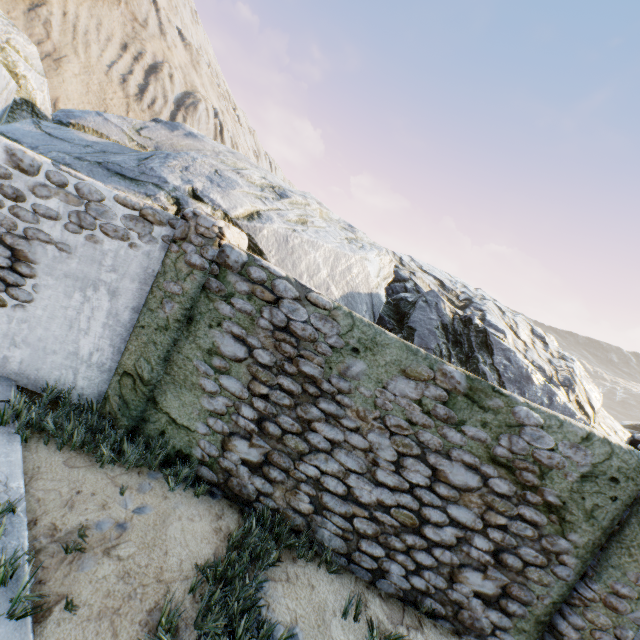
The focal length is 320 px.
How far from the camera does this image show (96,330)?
14.3 ft

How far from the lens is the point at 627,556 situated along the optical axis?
3.50 metres

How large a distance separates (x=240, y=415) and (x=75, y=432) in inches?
75.9

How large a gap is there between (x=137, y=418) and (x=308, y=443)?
234cm

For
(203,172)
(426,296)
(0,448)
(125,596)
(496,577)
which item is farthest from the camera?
(426,296)

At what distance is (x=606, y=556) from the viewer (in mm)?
3598

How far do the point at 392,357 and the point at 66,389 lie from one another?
448 centimetres

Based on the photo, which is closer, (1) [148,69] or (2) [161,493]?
(2) [161,493]

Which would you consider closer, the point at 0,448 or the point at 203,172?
the point at 0,448

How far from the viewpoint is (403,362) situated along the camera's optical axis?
3859 mm

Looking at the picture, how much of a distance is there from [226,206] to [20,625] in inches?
212

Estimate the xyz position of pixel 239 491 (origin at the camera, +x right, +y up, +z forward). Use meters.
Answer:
(-1.06, -2.27, 4.23)

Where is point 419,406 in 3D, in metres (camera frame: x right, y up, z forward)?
(1.20, -1.04, 3.86)

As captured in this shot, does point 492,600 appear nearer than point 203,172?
Yes

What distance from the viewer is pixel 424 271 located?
571 inches

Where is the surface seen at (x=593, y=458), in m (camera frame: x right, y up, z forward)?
(3.09, -1.56, 3.61)

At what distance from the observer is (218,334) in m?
4.14

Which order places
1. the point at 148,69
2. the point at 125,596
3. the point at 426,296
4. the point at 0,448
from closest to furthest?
the point at 125,596 → the point at 0,448 → the point at 426,296 → the point at 148,69

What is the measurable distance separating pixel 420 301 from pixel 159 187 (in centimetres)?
574

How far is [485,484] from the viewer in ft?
12.5

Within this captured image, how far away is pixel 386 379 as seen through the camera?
390 cm

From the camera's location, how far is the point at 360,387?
3941mm

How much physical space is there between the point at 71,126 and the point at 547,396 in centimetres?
1220
